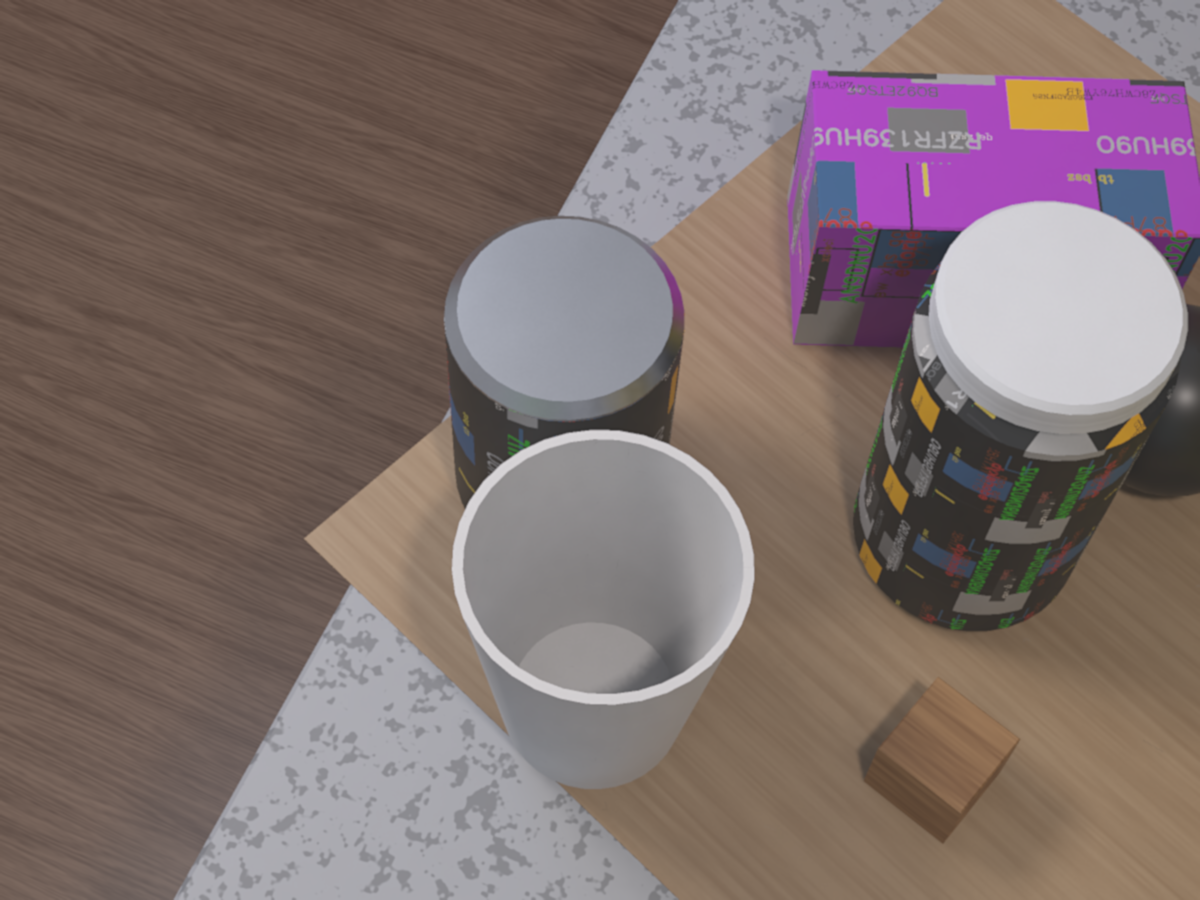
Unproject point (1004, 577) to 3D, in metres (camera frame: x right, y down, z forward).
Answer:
(0.129, 0.041, 0.643)

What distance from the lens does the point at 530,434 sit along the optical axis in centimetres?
61.2

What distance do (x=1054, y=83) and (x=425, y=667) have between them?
11.72 inches

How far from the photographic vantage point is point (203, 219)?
1.530 m

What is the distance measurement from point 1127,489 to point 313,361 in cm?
85.9

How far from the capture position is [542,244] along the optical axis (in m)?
0.626

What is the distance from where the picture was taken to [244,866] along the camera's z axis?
25.28 inches

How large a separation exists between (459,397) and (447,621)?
0.094m

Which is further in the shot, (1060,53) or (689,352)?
(1060,53)

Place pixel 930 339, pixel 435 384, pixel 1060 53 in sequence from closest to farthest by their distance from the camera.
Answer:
1. pixel 930 339
2. pixel 1060 53
3. pixel 435 384

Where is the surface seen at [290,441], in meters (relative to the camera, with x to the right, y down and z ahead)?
(-0.222, -0.006, 1.441)

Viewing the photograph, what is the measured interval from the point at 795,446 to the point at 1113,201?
0.454 ft

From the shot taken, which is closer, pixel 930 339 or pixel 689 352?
pixel 930 339

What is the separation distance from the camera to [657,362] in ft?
1.993

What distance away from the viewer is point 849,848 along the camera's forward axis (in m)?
0.650

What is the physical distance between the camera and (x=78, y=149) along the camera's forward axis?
61.30 inches

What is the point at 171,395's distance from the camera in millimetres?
1456
